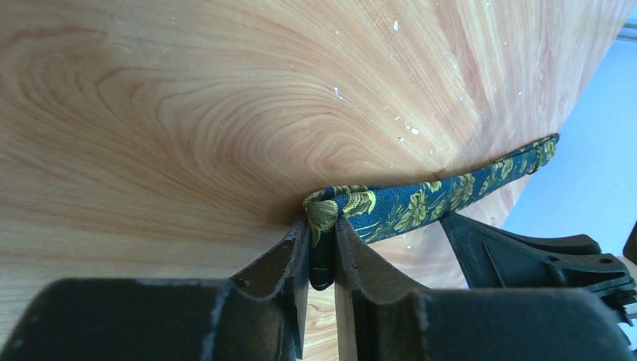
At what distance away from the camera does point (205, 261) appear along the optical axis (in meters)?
0.119

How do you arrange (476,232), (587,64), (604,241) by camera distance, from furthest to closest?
(604,241), (587,64), (476,232)

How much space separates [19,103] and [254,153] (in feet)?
0.200

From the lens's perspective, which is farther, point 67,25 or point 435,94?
point 435,94

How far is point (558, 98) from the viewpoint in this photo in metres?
0.481

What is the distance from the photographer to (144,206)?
92 mm

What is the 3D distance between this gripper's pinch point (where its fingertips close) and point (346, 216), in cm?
1.3

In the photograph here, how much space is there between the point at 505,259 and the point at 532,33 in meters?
0.186

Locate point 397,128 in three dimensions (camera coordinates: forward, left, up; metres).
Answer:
(0.175, -0.040, 0.030)

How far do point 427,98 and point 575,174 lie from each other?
2.111 feet

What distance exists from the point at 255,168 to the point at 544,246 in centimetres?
25.7

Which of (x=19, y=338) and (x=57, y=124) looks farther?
(x=57, y=124)

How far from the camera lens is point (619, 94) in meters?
0.642

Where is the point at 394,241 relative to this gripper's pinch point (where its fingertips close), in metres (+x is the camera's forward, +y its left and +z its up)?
(0.102, -0.056, -0.027)

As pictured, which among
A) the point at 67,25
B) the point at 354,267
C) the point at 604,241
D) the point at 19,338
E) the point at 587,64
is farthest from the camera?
the point at 604,241

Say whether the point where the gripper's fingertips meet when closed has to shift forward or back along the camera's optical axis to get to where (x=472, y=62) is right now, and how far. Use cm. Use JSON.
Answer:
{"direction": "forward", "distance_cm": 5.8}

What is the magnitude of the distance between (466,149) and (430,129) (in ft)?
0.297

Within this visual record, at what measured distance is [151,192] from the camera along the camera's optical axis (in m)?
0.092

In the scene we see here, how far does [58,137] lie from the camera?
7.1 centimetres

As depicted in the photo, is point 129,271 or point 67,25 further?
point 129,271

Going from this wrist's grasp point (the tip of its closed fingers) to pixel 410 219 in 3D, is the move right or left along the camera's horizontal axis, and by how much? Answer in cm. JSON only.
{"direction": "right", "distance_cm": 5.8}

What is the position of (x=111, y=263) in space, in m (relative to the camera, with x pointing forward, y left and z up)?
(0.093, 0.061, -0.023)

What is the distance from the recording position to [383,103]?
155 mm

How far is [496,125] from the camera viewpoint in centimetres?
30.7

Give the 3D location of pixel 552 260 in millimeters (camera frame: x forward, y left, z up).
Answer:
(240, -170, -57)

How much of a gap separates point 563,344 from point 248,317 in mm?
34

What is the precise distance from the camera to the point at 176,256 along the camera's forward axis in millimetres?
108
